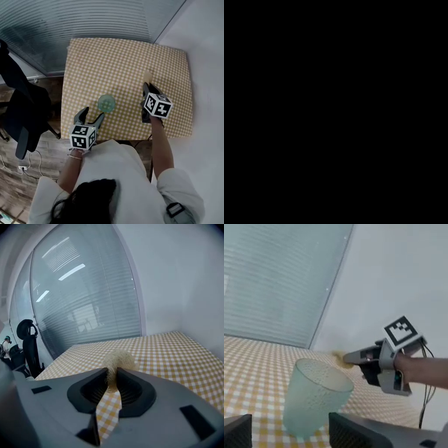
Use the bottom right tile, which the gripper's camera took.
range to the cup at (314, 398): 97 millimetres
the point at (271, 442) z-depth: 82 millimetres
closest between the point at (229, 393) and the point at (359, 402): the point at (229, 393)
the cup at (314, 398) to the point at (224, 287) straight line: 508 millimetres
